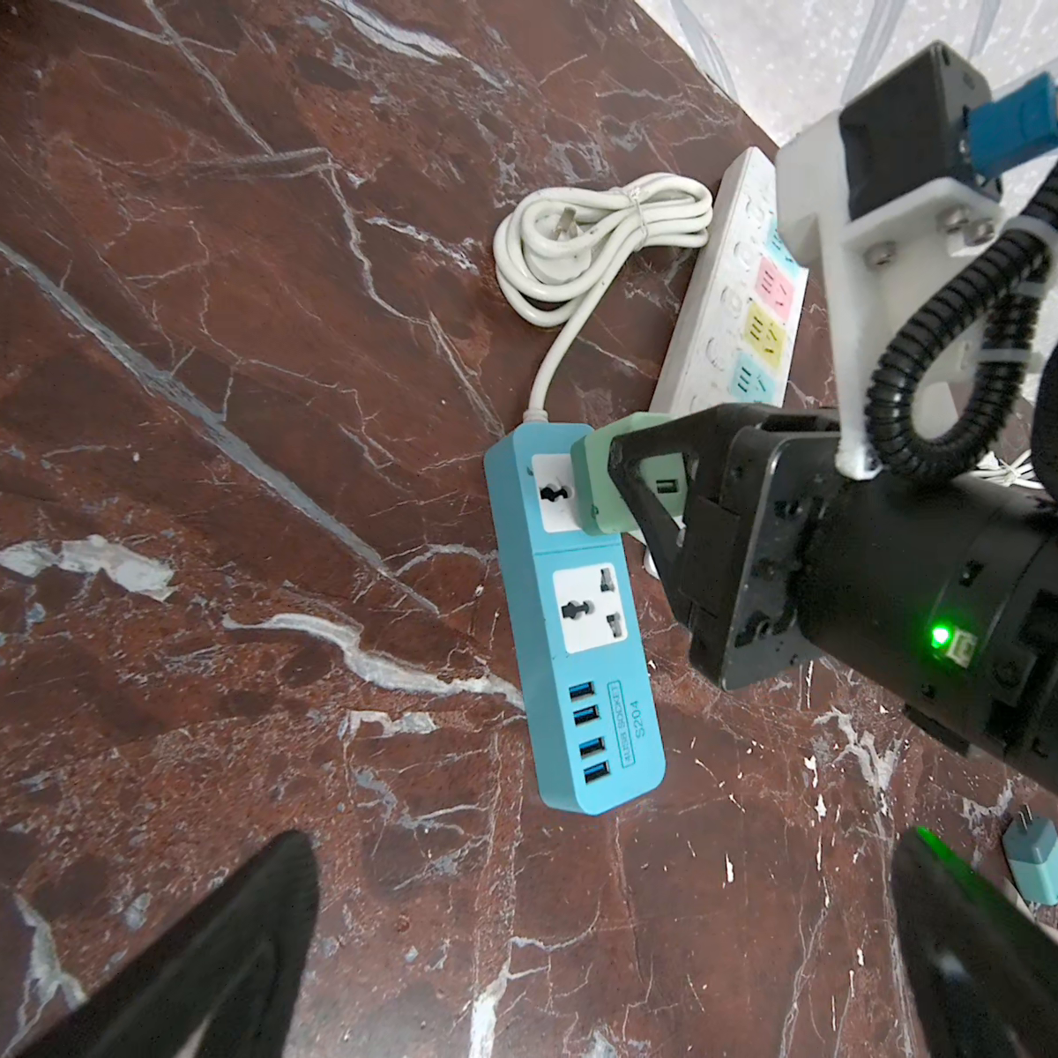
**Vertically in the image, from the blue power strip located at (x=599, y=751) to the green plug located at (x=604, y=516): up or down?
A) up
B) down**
A

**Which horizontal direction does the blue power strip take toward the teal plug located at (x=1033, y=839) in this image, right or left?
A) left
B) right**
B

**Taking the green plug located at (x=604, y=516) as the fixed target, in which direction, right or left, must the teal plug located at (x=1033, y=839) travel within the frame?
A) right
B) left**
B

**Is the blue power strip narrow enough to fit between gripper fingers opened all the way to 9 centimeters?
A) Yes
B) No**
A

